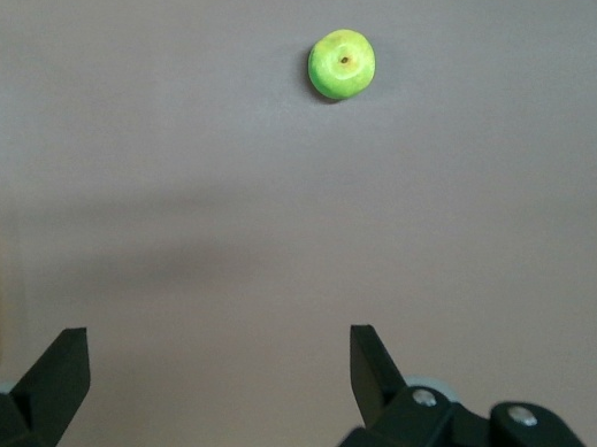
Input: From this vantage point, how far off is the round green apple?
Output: It's about 20.5 inches away.
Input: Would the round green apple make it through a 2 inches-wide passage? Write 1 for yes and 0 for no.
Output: 0
